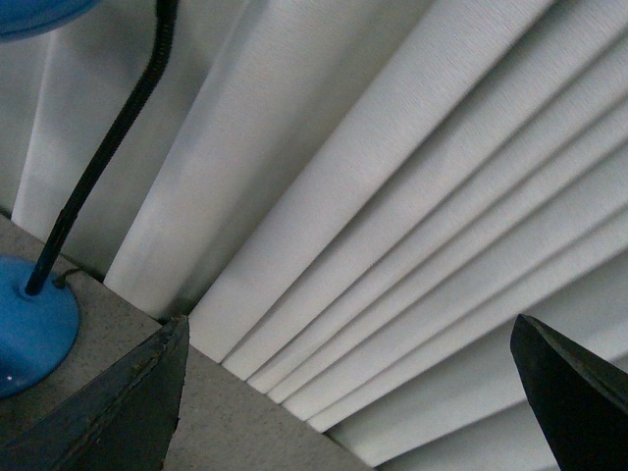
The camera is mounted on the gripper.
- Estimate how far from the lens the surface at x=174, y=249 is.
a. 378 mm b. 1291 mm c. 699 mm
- a.
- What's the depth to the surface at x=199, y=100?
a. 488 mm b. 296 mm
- b.
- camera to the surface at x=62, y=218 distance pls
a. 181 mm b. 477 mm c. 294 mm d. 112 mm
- c.
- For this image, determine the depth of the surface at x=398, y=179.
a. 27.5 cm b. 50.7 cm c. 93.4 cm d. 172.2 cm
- a.
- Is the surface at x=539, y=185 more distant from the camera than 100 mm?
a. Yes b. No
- a.
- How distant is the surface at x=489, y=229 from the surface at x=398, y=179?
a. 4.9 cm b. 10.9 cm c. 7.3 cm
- c.
